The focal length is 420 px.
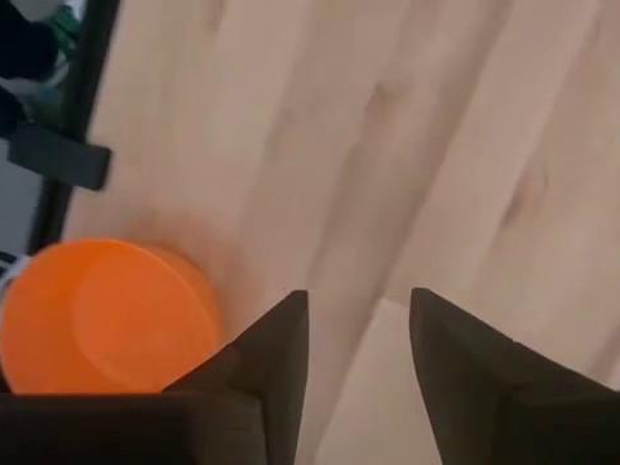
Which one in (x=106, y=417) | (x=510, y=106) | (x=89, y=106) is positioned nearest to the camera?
(x=106, y=417)

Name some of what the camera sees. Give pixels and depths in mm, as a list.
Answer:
- orange bowl (107, 317): 262 mm

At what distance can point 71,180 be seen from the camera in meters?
0.249

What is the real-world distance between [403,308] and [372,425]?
7.8 cm

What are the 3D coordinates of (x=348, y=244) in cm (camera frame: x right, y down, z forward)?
(2.2, 0.7, 24.1)

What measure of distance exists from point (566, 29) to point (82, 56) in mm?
265

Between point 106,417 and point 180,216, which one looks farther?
point 180,216

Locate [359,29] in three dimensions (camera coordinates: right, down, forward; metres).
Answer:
(0.027, -0.109, 0.224)

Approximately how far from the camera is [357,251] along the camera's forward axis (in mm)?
241

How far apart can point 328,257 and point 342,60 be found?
11.0 centimetres

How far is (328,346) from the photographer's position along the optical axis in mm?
251

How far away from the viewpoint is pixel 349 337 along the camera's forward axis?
0.249m

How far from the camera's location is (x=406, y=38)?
22.2cm

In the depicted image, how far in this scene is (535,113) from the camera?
22.0cm

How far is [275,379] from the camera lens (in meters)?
0.063

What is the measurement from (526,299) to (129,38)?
10.59 inches

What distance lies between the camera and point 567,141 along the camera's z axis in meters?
0.220

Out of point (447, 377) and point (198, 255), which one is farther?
point (198, 255)
